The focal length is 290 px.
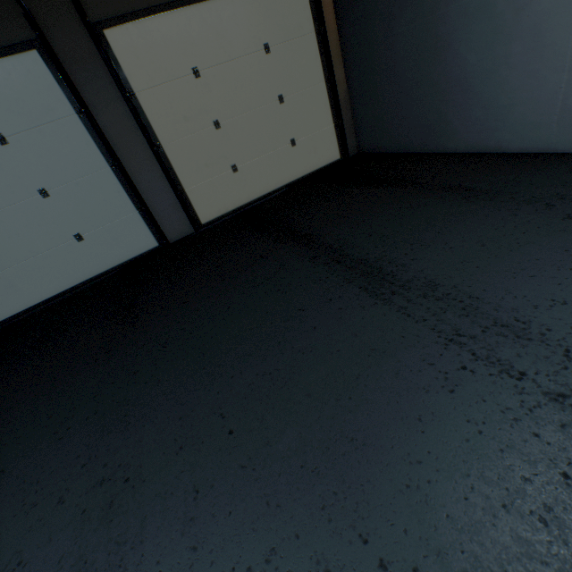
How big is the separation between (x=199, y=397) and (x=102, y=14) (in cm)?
355

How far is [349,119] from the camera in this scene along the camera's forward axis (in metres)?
4.14

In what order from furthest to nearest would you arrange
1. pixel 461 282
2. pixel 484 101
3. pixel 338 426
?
pixel 484 101 > pixel 461 282 > pixel 338 426

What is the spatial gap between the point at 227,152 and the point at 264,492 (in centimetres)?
356

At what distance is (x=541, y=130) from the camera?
238cm

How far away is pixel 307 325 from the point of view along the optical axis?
1.63 m

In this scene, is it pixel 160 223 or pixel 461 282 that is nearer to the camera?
pixel 461 282

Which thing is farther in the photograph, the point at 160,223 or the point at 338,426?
the point at 160,223

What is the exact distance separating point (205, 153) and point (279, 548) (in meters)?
3.65

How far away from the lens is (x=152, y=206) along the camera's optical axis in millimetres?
3438

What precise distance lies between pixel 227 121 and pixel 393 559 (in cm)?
393

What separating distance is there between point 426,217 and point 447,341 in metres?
1.25

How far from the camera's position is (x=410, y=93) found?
10.5 ft

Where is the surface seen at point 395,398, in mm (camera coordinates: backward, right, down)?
(-1129, 432, 443)

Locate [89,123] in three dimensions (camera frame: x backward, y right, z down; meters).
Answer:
(-2.89, -1.98, -1.64)

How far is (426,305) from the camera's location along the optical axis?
57.8 inches

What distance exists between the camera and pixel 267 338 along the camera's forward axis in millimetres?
1646

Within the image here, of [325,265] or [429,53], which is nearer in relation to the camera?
[325,265]

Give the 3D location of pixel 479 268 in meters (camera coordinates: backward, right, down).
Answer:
(-1.56, 1.06, -0.10)

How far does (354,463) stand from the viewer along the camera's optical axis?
989 millimetres

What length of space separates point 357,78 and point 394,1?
891mm

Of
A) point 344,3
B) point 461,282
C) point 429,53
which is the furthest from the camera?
point 344,3

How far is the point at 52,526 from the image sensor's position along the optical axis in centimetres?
115
